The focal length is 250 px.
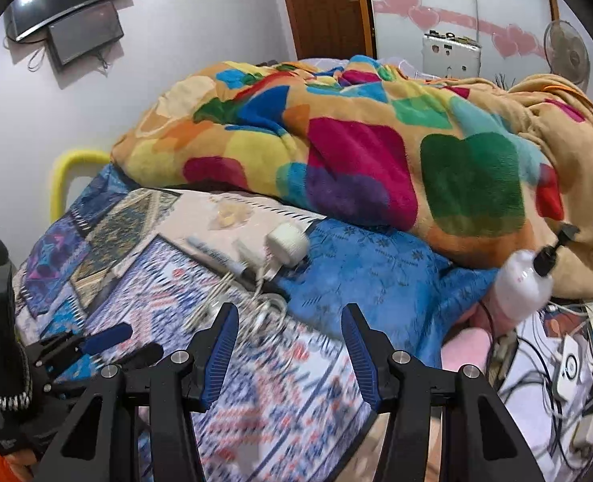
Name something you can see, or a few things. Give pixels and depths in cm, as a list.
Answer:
- blue cloth [375, 272]: 21.7 cm

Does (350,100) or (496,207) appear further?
(350,100)

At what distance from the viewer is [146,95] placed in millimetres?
1054

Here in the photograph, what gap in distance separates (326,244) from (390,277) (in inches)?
2.82

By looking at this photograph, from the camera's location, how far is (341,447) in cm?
12.7

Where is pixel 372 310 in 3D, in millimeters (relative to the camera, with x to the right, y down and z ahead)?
(64, 58, 194)

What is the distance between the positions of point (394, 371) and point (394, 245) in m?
0.179

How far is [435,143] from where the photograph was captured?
0.829ft

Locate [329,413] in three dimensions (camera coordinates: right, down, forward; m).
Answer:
(0.025, 0.125, 0.147)

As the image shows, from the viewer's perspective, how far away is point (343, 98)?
1.038 ft

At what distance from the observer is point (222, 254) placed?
26.1cm

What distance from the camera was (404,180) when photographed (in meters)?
0.266

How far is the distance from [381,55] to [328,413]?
2.004m

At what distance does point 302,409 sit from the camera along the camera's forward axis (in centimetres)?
15.2

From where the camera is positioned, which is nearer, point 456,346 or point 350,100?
point 456,346

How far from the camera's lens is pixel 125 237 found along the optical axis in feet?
1.069

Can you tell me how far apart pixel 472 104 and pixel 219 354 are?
40.6 centimetres

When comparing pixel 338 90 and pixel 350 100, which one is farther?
pixel 338 90
